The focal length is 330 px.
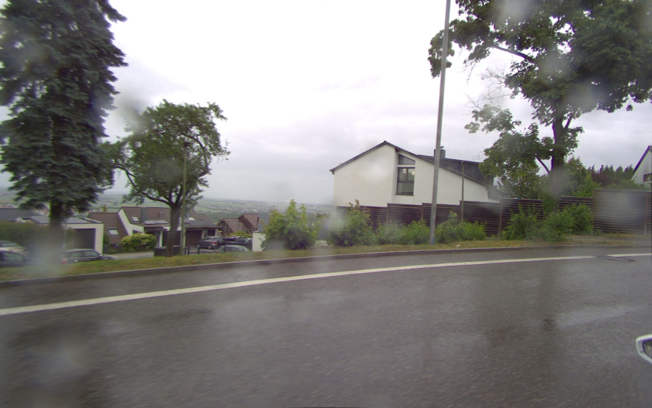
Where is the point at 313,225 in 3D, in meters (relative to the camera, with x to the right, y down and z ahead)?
(-0.41, 0.50, 9.19)

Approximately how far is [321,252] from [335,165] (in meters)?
21.8

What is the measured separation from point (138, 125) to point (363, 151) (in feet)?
58.6

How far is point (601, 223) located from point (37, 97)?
23894mm

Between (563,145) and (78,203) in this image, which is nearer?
(78,203)

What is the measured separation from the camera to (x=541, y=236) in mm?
11782

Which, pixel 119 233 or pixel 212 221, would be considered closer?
pixel 119 233

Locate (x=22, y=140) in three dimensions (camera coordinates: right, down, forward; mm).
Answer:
(-9178, -1887, 10020)

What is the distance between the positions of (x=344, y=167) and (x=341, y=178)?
3.05 feet

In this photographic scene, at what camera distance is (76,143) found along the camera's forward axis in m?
10.8

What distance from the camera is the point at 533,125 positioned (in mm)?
12537

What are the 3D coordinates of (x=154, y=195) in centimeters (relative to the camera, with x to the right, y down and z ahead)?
(-820, -51, 1577)

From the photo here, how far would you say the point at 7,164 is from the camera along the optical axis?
33.7 ft

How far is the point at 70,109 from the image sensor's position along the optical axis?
10.6 metres

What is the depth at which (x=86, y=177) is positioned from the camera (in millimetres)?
11216

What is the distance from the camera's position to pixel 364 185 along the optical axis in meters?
27.8

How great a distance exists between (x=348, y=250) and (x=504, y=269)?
346 centimetres

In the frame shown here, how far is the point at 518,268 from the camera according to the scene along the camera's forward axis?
7087 millimetres

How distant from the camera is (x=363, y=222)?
10.8 meters

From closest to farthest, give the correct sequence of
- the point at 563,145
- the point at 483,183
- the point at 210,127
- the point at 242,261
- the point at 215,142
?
the point at 242,261 < the point at 563,145 < the point at 210,127 < the point at 215,142 < the point at 483,183

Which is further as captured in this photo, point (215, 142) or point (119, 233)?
point (119, 233)

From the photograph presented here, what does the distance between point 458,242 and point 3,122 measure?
14.1 meters

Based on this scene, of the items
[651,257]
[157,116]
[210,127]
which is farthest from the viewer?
[210,127]
